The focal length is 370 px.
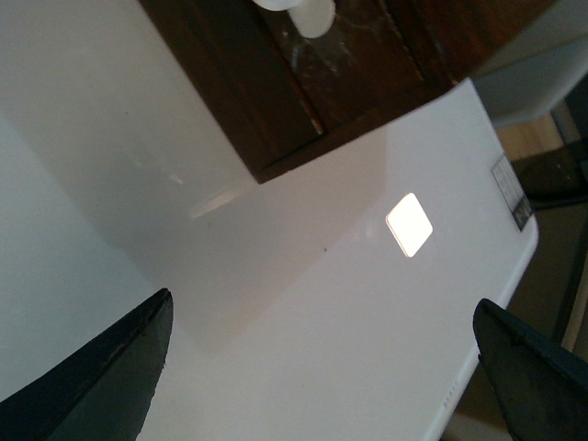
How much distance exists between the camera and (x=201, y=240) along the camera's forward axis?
32.2cm

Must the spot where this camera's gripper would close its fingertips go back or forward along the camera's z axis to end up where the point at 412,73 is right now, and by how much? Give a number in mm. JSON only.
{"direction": "forward", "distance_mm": 92}

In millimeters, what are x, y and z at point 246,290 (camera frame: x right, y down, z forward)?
(-44, 61, 340)

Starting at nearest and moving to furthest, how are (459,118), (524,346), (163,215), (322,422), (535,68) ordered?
(524,346), (163,215), (322,422), (459,118), (535,68)

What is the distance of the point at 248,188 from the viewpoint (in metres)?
0.355

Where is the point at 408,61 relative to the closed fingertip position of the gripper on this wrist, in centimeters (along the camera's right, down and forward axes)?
(5.2, -10.8, 8.9)

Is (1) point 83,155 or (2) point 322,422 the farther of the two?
(2) point 322,422

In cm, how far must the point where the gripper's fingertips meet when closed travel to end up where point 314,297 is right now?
28.8

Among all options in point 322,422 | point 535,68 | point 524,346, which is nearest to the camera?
point 524,346

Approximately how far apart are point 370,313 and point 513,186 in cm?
43.7

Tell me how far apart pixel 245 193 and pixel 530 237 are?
598 millimetres

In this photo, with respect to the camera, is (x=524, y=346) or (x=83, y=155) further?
(x=83, y=155)

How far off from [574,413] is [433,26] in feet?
0.565

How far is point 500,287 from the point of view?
1.963 ft

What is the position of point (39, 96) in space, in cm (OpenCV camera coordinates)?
(-18.8, -9.6, 26.8)

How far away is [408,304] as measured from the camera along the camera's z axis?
465 mm

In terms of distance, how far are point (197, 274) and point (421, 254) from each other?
312 mm

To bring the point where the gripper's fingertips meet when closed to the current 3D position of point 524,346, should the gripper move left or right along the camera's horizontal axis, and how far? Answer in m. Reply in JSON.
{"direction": "right", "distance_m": 0.043}

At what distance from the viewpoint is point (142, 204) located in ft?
0.981

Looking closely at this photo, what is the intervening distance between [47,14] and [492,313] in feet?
1.169

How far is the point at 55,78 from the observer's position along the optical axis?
0.276 m

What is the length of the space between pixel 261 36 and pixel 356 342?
31.8 cm

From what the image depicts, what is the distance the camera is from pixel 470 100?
0.635 metres

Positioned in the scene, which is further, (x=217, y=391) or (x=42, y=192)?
(x=217, y=391)

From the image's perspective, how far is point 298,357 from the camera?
361 millimetres

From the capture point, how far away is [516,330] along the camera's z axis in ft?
0.279

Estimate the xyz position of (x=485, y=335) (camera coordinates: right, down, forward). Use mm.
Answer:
(50, 29, 96)
